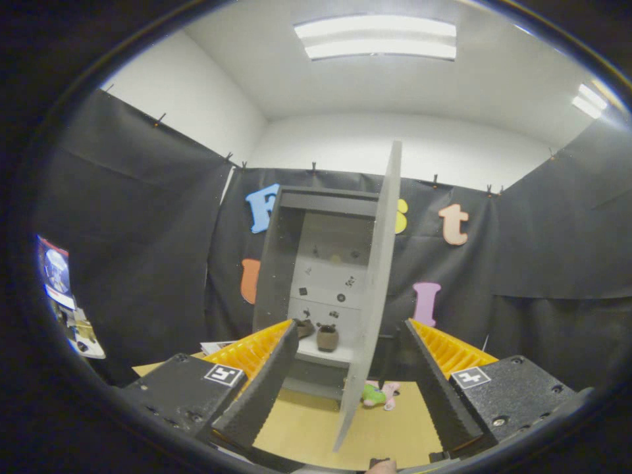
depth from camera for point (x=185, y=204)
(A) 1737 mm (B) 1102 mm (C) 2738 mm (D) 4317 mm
B
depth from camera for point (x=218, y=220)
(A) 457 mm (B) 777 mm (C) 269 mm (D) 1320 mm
D
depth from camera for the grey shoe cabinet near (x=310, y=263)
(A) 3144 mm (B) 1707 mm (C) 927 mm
C
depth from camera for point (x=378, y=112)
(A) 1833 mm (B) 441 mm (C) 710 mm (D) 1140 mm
A
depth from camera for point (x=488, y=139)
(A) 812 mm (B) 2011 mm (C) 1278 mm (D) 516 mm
C
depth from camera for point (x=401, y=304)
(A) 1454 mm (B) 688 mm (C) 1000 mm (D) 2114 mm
C
